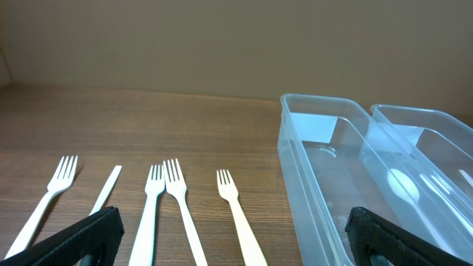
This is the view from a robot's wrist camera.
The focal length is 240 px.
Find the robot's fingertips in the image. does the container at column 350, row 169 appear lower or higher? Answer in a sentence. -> The container at column 350, row 169 is higher in the image.
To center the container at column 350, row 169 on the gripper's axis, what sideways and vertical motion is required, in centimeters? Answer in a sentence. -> In the gripper frame, pointing the fingers straight at the container at column 350, row 169 calls for a shift of 19.3 centimeters to the right and 16.1 centimeters down.
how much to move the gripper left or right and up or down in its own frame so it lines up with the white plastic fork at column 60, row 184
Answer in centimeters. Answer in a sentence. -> The in-plane displacement from the gripper axis to the white plastic fork at column 60, row 184 amounts to 24.0 centimeters to the left and 13.2 centimeters down.
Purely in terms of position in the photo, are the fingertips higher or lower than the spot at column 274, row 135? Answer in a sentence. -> The fingertips are lower in the photo.
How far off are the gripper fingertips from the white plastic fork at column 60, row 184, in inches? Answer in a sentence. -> The white plastic fork at column 60, row 184 is located 13.1 inches from the end effector's fingertips.
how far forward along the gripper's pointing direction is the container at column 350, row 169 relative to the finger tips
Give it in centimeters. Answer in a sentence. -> The container at column 350, row 169 lies ahead of the gripper tips, along the gripper axis, by 26.8 centimeters.
